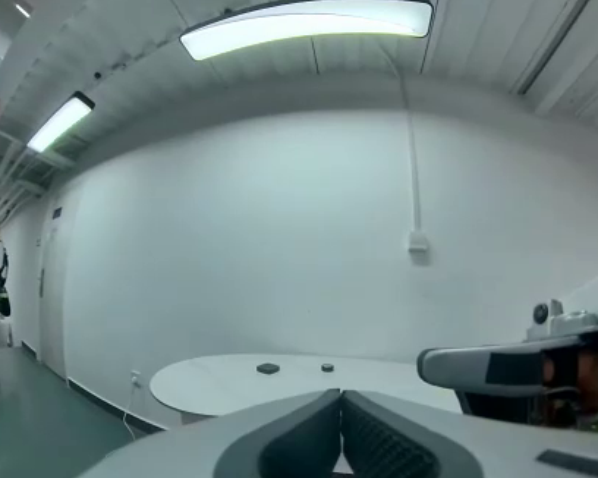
(1) Give me the range from the camera to the desk seen at (239,379). Give it in m.
Solution: 0.678 m from the camera.
(2) What is the distance between the camera and pixel (345,128), in m?
Solution: It's roughly 1.297 m from the lens.
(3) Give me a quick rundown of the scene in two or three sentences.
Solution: Wide-angle indoor view of a plain room with pale walls, ceiling lights and a door off to the left. A rounded table by the wall holds two small dark objects, and the gripper's fingertips are at the bottom centre. Part of another device, with a pale rounded arm-like piece, shows at the right edge.
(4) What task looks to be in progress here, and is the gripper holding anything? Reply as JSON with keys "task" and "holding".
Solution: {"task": "unclear, possibly tabletop manipulation of small objects", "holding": null}
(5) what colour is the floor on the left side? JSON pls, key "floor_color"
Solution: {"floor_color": "green"}
(6) What is the depth value of pixel (540,219), in m?
Solution: 0.849 m from the camera.
(7) Say whether pixel (358,295) is located less than 2 m from the camera that shot this.
Solution: yep
